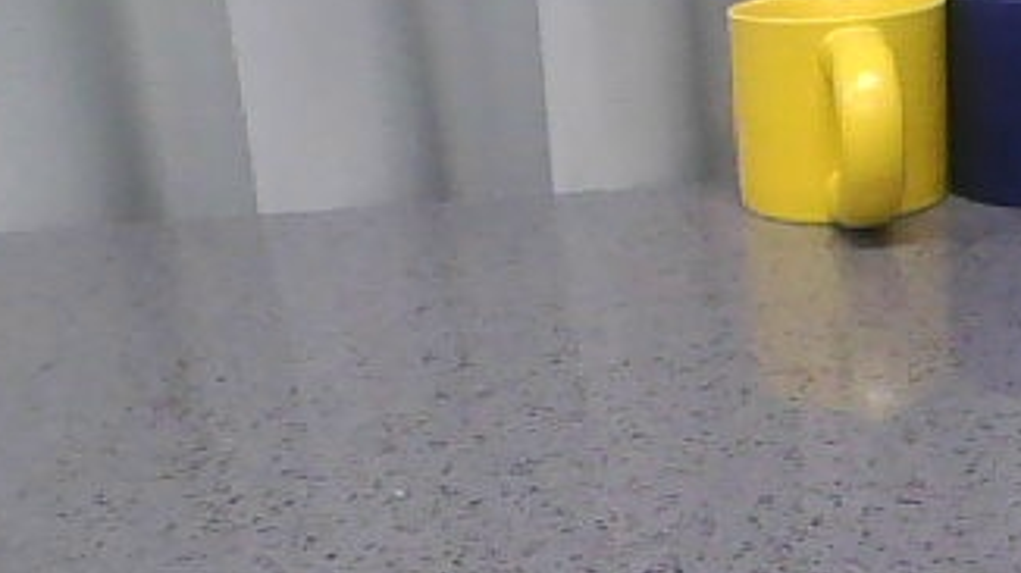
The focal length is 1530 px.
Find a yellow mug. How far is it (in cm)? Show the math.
Location: (837, 67)
Edge pixels: (734, 106), (944, 106)
Span in pixels = 944 - 734 = 210 px
Real span: about 8.5 cm
Depth = focal length * real span / span in pixels = 1530 * 8.5 / 210 = 61.9 cm
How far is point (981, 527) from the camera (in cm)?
35.6
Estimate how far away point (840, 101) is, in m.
0.567
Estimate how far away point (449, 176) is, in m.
0.735
